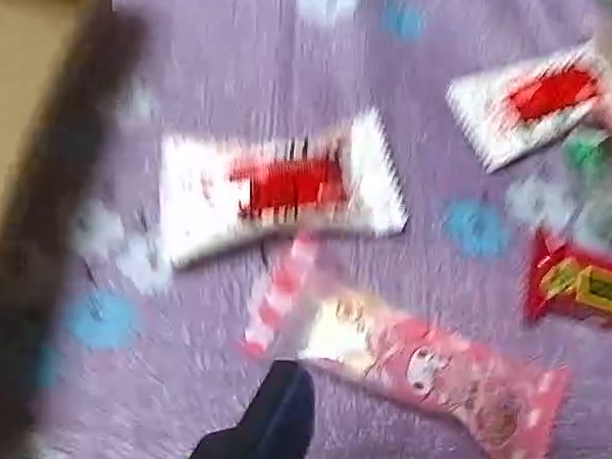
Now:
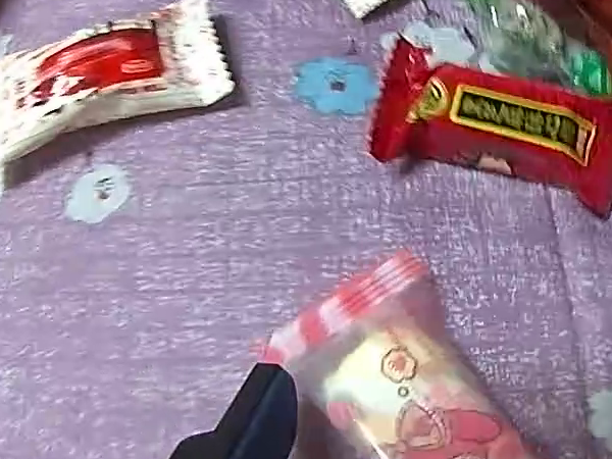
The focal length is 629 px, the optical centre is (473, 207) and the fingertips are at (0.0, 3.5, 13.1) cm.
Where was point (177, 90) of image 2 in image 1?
[356, 218]
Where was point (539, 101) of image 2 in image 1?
out of view
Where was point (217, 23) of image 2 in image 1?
[388, 158]
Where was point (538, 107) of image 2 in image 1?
out of view
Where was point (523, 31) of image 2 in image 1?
out of view
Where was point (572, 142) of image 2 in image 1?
out of view
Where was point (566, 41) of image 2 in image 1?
out of view
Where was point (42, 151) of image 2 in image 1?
[224, 251]
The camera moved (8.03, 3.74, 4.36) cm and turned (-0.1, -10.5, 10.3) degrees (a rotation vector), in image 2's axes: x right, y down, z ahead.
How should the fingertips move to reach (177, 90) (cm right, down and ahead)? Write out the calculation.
Same point in image 1: (356, 218)
Lens distortion: too large to triangulate
Depth by eye ≈ 15.4 cm
Right of the camera ≈ -7.9 cm
Down from the camera ≈ -3.2 cm
Offset = (right, down, depth) - fingertips = (-7.9, -3.2, 15.4) - (0.0, 3.5, 13.1) = (-7.9, -6.7, 2.3) cm
Between the fingers? no
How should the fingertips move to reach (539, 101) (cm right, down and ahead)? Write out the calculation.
Same point in image 1: out of view, so can't triangulate
Depth by eye ≈ 15.5 cm
Right of the camera = (x - centre x) × depth / focal length = (539 - 473) × 15.5 / 629 = 1.6 cm
Down from the camera = (y - centre y) × depth / focal length = (101 - 207) × 15.5 / 629 = -2.6 cm
Offset = (right, down, depth) - fingertips = (1.6, -2.6, 15.5) - (0.0, 3.5, 13.1) = (1.6, -6.1, 2.4) cm
Between the fingers? no
